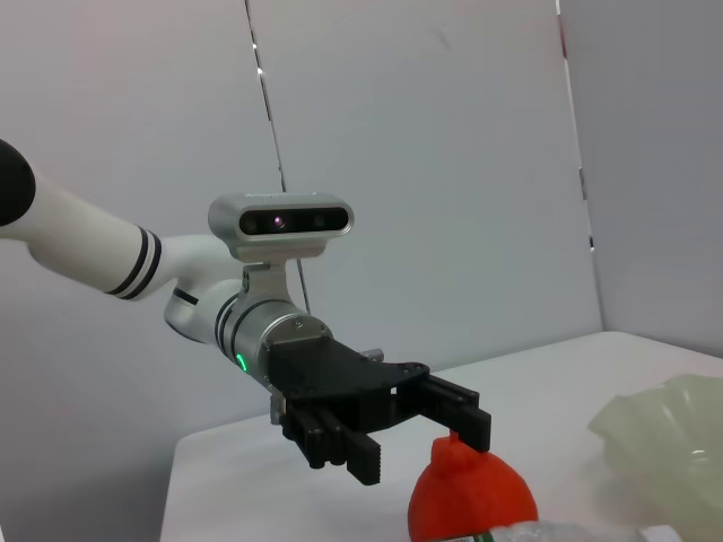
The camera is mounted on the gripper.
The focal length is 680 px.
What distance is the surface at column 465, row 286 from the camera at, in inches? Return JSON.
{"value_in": 36.0}
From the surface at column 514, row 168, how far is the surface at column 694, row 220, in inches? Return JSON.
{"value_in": 9.4}
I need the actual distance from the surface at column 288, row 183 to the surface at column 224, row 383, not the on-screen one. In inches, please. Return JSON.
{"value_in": 10.3}
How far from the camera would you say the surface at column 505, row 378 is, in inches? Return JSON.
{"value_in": 32.7}
